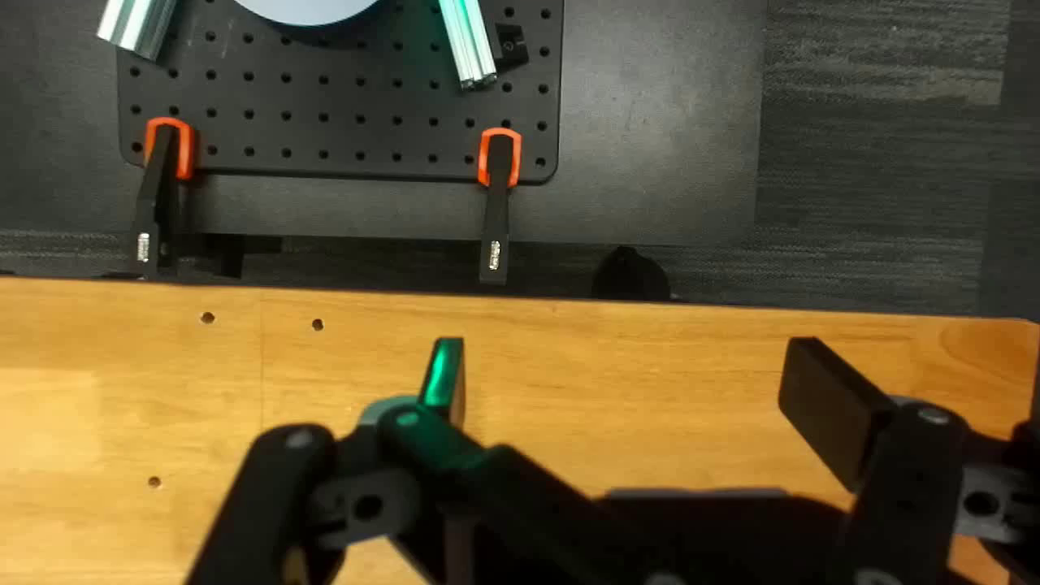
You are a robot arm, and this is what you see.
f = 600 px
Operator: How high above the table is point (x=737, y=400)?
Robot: Its height is 0 millimeters.
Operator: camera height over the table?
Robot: It's 453 millimeters up.
